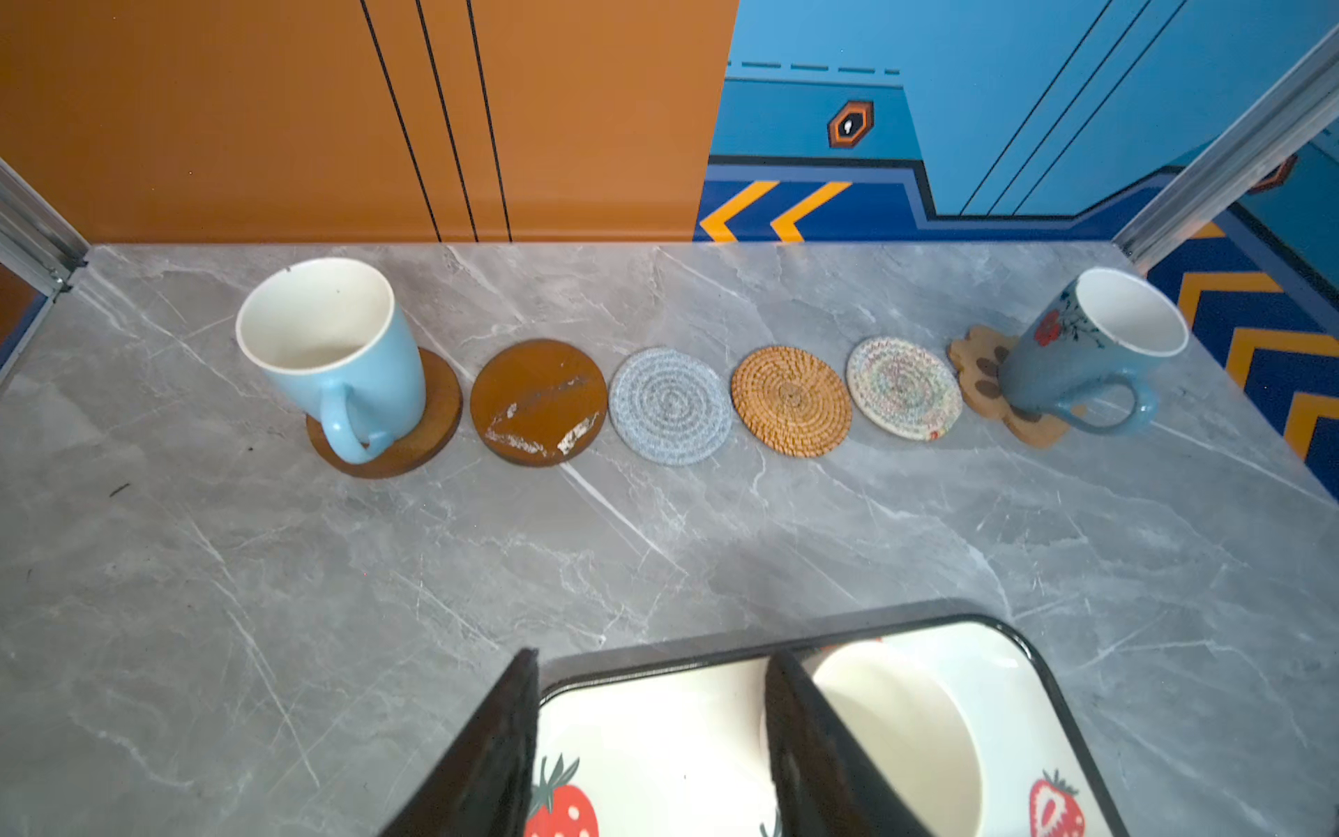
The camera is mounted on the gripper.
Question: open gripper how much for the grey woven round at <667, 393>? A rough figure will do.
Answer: 4 in

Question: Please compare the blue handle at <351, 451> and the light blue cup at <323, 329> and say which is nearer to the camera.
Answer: the blue handle

